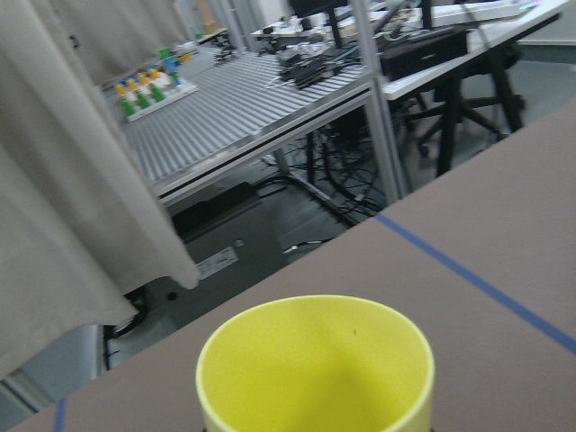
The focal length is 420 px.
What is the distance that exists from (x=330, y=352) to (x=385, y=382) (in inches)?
0.93

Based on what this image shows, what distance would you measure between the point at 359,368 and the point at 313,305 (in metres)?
0.029

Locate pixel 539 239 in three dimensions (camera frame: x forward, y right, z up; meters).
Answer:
(0.387, 0.233, -0.020)

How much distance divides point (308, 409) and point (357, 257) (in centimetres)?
28.0

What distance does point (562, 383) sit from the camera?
0.287m

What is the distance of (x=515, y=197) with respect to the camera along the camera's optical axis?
17.16 inches

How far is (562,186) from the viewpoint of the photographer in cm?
42.9

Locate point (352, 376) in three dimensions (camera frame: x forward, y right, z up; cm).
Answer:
(16.2, 2.5, -6.1)

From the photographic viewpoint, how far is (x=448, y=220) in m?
0.438

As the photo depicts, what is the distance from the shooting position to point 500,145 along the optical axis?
517 millimetres

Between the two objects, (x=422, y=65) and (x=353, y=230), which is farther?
(x=422, y=65)

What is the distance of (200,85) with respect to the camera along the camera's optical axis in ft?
4.515

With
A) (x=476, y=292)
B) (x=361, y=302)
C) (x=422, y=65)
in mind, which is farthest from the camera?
(x=422, y=65)

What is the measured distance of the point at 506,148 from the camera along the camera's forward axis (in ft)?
1.651

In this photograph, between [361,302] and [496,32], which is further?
[496,32]

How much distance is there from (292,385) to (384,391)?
3.6 centimetres

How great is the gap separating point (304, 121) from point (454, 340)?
2.317ft

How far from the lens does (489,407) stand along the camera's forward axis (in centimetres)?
29.0

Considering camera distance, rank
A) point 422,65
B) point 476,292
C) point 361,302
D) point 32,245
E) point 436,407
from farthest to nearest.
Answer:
point 422,65 → point 32,245 → point 476,292 → point 436,407 → point 361,302

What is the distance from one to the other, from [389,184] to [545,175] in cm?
63.6

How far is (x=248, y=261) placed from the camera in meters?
1.159

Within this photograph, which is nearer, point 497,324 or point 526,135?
point 497,324

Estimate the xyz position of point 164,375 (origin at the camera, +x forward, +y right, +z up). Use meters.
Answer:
(0.395, -0.117, -0.149)
